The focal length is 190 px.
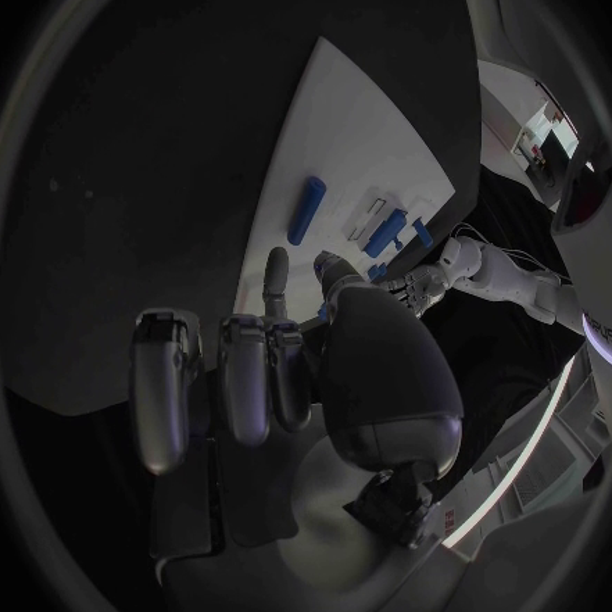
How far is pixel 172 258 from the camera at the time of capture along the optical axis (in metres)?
0.120

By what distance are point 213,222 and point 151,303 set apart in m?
0.091

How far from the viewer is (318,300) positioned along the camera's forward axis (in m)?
0.387

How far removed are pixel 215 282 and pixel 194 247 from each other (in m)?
0.048

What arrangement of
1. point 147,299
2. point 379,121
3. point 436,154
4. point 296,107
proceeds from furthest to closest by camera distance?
1. point 436,154
2. point 147,299
3. point 379,121
4. point 296,107

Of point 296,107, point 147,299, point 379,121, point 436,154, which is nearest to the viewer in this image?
point 296,107

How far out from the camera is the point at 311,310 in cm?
41.5

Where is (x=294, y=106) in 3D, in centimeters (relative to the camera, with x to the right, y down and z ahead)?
(-0.6, -8.6, 7.8)

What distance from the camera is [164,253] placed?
11.2cm

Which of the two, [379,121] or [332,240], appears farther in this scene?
[332,240]

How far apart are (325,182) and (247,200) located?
0.204ft

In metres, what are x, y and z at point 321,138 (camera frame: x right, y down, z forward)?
(0.010, -0.087, 0.102)

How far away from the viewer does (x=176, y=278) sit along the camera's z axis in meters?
0.137

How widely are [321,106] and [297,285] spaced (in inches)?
6.92

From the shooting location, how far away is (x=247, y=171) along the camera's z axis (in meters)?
0.102

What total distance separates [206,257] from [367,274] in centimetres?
32.8

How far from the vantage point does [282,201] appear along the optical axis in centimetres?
13.2

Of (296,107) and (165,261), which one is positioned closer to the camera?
(296,107)

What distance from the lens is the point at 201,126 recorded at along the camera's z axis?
68mm

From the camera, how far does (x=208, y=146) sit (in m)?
0.078

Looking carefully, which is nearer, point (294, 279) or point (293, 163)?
point (293, 163)

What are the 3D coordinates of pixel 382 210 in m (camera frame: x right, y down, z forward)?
(0.085, -0.085, 0.187)

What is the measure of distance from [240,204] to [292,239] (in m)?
0.050
